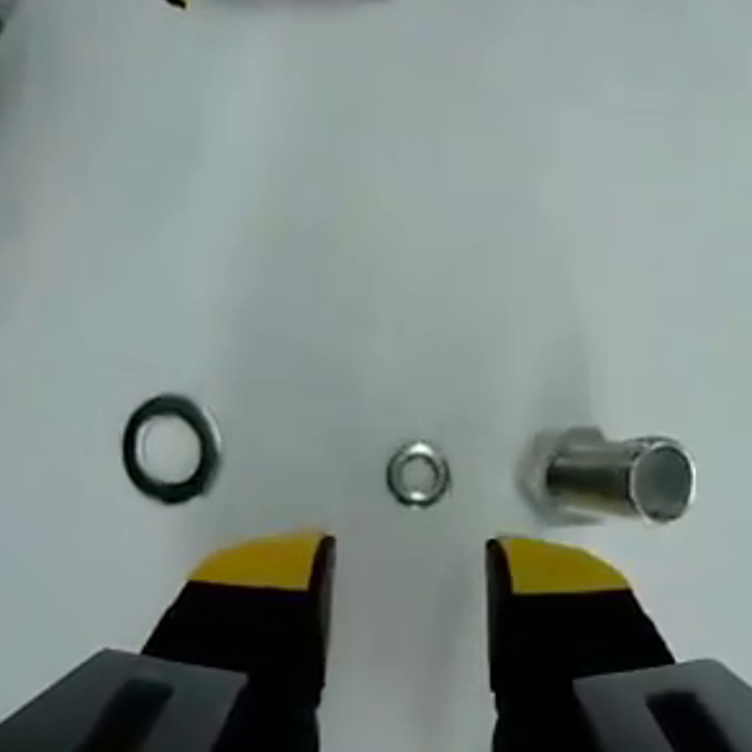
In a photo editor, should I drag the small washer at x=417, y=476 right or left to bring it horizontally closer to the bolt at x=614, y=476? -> Right.
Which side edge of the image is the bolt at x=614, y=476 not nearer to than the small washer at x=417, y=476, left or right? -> Left.
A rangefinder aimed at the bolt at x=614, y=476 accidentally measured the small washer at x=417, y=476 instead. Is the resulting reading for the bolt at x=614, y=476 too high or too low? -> Too high.
